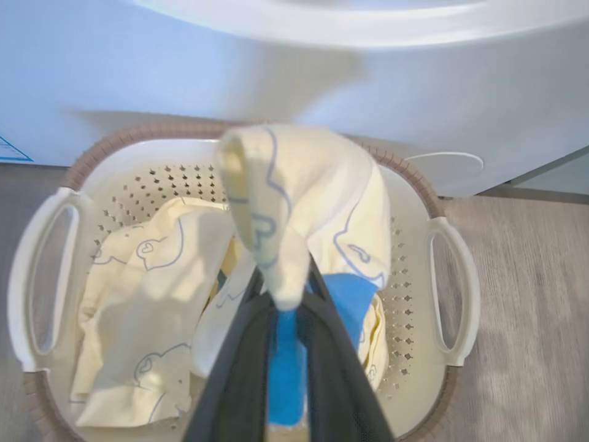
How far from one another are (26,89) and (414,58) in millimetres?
298

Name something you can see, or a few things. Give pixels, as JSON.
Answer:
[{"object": "clothes", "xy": [302, 196]}, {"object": "basket", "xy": [155, 131]}]

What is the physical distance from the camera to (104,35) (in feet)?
0.581

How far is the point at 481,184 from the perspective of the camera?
392mm

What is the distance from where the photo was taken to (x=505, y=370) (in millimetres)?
412

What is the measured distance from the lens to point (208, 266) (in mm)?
239

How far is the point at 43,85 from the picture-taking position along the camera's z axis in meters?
0.225

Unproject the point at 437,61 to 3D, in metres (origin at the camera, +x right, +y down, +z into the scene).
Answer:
(0.091, -0.101, 0.188)

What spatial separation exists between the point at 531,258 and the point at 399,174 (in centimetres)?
36.6

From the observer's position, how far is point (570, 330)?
0.460 metres

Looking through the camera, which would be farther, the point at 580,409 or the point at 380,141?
the point at 580,409

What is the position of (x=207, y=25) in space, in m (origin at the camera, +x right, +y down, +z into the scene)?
(-0.051, -0.114, 0.170)

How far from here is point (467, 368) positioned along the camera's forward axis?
0.400 metres

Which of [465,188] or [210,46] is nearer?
[210,46]

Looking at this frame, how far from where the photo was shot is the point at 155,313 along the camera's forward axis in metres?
0.221

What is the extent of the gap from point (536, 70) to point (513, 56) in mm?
25

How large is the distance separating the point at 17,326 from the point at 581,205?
789 mm

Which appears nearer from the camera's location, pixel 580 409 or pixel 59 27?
pixel 59 27
